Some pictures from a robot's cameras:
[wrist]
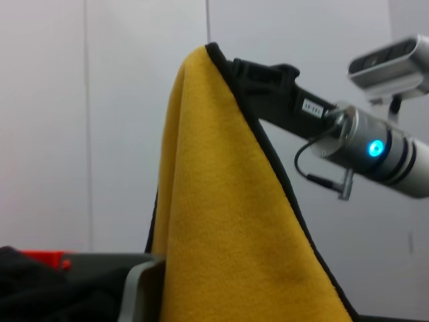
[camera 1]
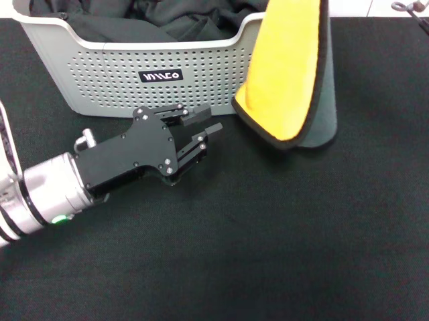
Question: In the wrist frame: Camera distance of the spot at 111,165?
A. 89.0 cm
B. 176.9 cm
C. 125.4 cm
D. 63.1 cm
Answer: D

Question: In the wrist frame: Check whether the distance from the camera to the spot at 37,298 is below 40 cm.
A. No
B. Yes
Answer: B

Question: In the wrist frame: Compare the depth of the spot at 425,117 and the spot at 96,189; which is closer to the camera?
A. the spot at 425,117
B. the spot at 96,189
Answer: B

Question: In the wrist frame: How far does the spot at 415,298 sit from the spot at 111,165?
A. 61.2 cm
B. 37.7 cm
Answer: A

